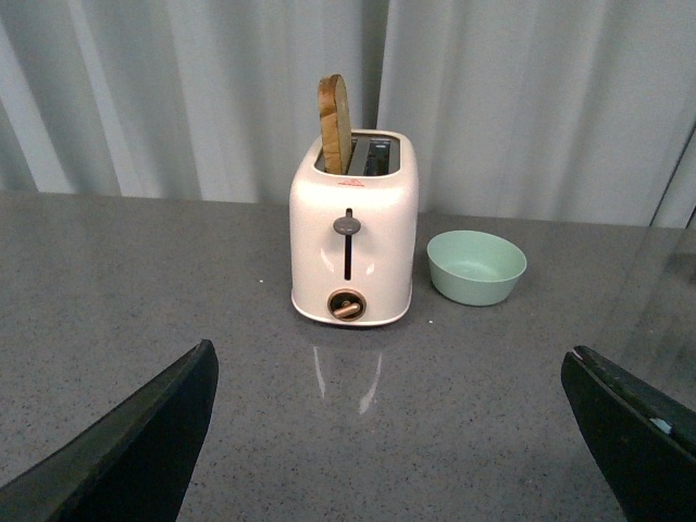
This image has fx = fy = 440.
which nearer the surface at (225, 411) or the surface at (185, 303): the surface at (225, 411)
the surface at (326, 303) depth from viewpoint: 17.6 inches
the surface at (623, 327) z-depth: 19.3 inches
